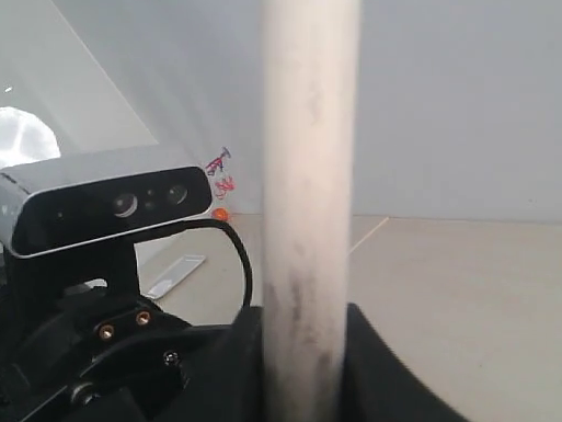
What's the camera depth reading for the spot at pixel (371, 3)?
659 millimeters.
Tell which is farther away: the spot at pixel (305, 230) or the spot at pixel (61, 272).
The spot at pixel (61, 272).
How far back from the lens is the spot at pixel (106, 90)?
1261 millimeters.
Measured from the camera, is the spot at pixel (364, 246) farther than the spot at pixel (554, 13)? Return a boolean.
True
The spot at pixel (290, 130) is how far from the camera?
73 millimeters.
